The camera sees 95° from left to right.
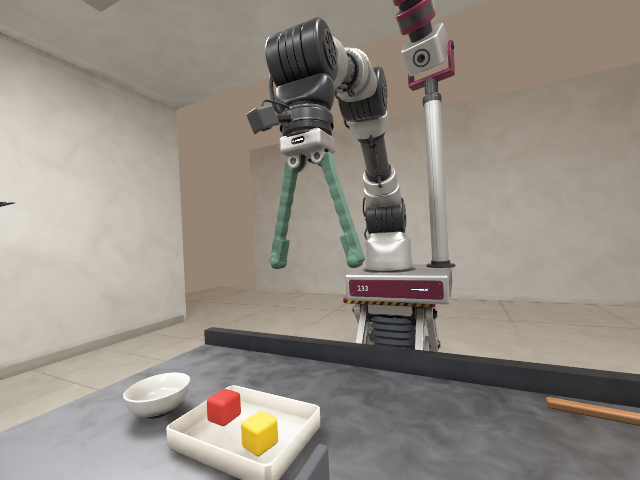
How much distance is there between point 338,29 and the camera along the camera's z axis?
9.911ft

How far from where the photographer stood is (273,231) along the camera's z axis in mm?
6782

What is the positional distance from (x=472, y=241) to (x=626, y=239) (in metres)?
1.953

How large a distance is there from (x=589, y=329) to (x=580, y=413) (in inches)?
153.48

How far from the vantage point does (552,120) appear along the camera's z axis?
451.9 cm

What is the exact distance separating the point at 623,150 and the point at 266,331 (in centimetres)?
560.4

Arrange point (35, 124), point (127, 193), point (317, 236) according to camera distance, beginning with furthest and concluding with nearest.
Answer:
point (317, 236) → point (127, 193) → point (35, 124)

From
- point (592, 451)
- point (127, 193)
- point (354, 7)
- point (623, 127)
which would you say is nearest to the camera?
point (592, 451)

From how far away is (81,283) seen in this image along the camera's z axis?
3339 millimetres

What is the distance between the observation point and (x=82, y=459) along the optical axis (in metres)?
0.391

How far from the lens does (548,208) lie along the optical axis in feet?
14.959

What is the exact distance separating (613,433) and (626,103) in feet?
19.320

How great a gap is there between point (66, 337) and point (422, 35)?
165.15 inches

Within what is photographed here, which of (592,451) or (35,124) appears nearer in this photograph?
(592,451)

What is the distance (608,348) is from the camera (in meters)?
2.709

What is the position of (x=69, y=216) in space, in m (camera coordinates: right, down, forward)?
(-2.797, -0.262, 3.266)

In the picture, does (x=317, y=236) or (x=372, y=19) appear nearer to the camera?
(x=372, y=19)

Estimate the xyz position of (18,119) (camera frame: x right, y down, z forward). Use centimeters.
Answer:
(-301.1, -120.3, 292.0)

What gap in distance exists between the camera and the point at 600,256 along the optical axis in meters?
4.304

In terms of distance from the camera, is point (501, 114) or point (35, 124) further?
point (501, 114)

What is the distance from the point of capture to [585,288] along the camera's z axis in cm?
438.4

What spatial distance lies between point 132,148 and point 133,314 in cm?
221.5

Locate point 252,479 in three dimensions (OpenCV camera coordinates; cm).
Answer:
(-7.7, 27.2, 33.2)
